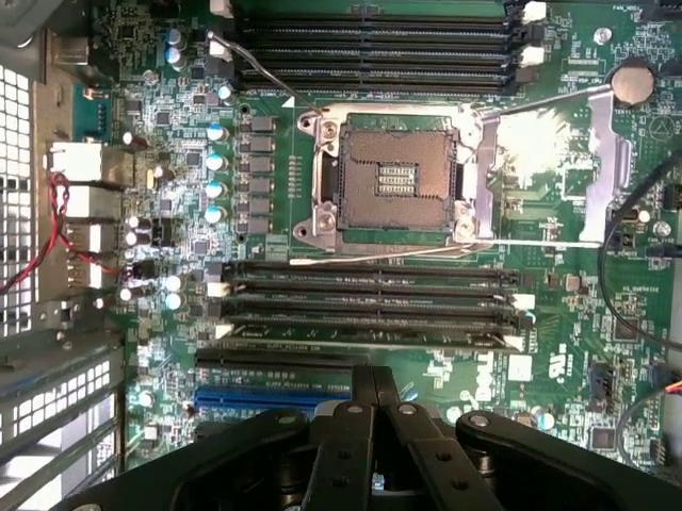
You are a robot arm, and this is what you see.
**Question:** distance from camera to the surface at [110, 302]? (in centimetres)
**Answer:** Its depth is about 22.0 centimetres.

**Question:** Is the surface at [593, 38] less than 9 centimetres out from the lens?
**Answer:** Nope

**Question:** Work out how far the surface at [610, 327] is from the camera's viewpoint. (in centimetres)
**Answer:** About 21.3 centimetres.

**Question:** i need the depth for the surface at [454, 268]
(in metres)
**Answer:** That's 0.214 metres.

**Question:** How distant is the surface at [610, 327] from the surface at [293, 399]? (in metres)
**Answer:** I get 0.167 metres.

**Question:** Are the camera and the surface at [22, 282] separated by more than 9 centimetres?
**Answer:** Yep

